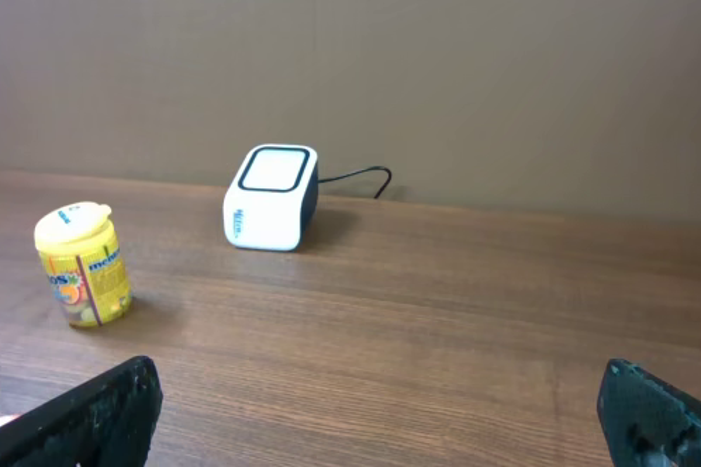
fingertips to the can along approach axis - 24.7 cm.
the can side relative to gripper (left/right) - Left.
